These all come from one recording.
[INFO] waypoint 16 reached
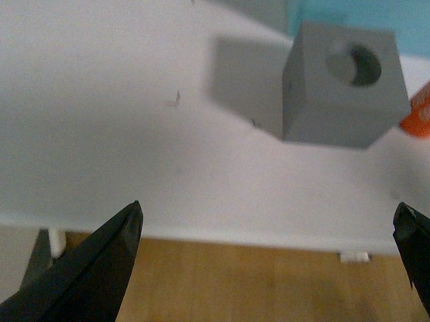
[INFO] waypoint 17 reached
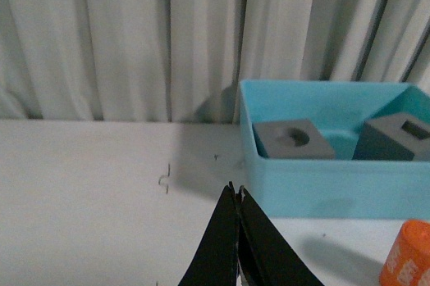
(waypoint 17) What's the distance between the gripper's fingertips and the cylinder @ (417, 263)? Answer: ~31.5 cm
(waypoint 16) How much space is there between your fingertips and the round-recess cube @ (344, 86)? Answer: ~19.3 cm
